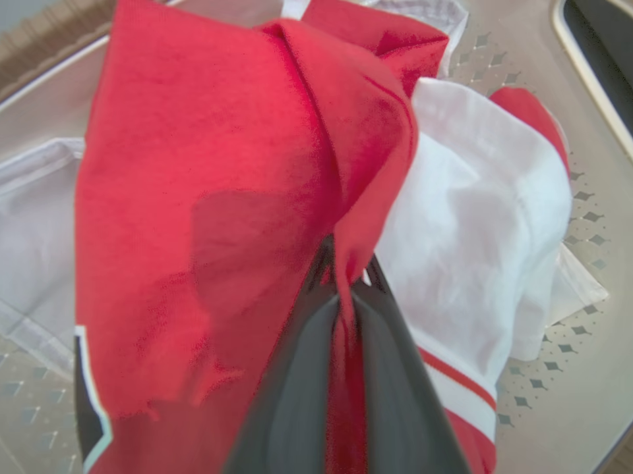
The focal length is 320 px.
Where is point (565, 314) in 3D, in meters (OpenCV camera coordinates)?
(0.133, 0.041, 0.156)

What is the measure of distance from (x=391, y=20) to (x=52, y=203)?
0.19 meters

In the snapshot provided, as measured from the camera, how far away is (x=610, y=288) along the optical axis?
0.481 feet

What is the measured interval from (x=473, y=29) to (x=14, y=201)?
0.23 meters

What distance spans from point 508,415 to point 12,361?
0.23m

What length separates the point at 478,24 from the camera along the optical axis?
165 mm

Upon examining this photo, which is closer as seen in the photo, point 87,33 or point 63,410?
point 87,33

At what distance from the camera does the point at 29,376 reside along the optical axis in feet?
0.47

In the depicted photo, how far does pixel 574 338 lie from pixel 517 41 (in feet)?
0.50

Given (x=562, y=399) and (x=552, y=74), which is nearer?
(x=562, y=399)

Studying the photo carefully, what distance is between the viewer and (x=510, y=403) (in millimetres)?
141

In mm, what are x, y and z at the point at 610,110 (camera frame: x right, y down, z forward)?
(139, -61, 139)

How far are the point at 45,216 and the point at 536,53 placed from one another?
0.809 ft

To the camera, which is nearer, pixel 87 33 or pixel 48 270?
pixel 87 33

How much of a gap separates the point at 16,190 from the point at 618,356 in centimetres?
27.1

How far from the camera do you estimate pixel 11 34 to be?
0.348ft

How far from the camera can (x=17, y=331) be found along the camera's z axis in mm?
145

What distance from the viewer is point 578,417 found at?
0.396 ft

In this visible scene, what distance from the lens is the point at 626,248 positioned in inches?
5.73

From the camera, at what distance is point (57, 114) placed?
0.14 metres

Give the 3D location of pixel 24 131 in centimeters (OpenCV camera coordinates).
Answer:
(-11.6, -4.2, 13.1)
